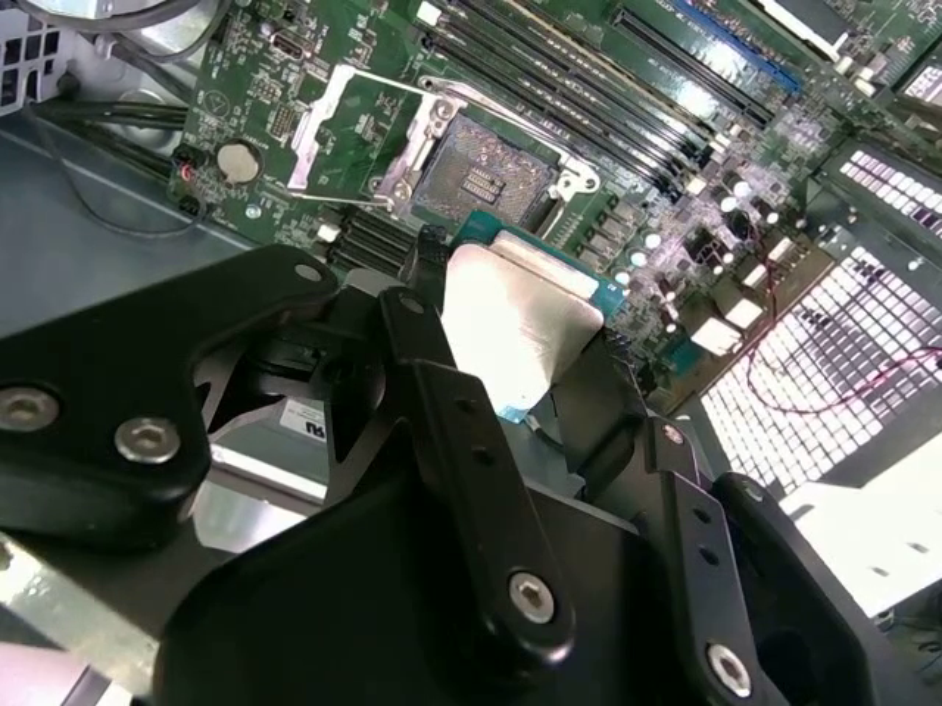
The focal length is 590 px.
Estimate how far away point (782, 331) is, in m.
0.297
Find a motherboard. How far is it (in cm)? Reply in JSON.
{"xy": [652, 136], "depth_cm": 28.2}
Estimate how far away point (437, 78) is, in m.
0.271
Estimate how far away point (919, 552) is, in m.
0.502
